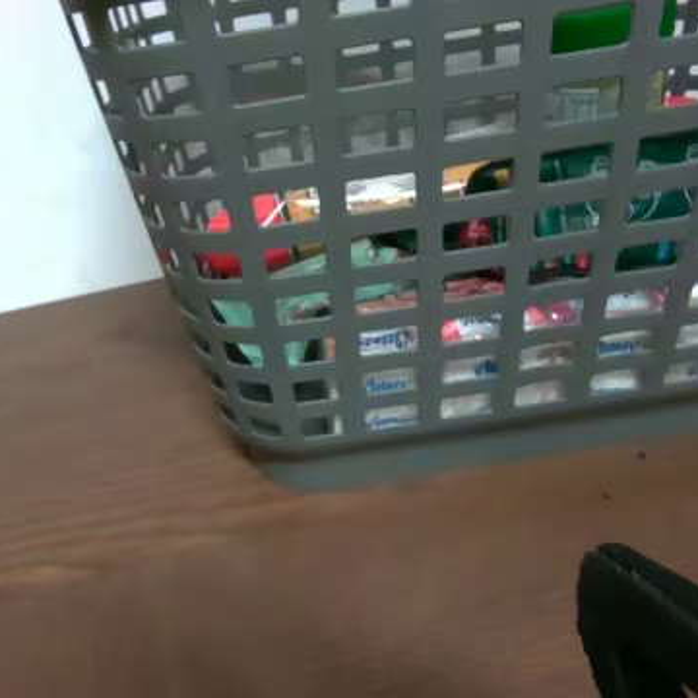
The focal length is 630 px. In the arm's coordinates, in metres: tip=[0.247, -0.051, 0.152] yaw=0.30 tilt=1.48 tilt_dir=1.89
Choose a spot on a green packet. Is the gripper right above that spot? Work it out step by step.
Green packet: at (371, 254)
Spot straight below the gripper: below the image
Offset right in the image ≈ 0.035 m
Offset up in the image ≈ 0.173 m
Image right, in the arm's axes = (cos(yaw), sin(yaw)) = (cos(0.30), sin(0.30)) = (0.955, 0.296)
Image up, in the arm's axes = (-sin(yaw), cos(yaw)) = (-0.296, 0.955)
Move = offset right · image right + offset up · image up = 0.035 · (0.955, 0.296) + 0.173 · (-0.296, 0.955) = (-0.018, 0.176) m
Target = tip + move = (0.247, -0.051) + (-0.018, 0.176) = (0.229, 0.125) m
Distance to move = √((-0.018)² + 0.176²) = 0.177 m
Lined up (within 0.02 m)? 0.177 ≥ 0.02, so no
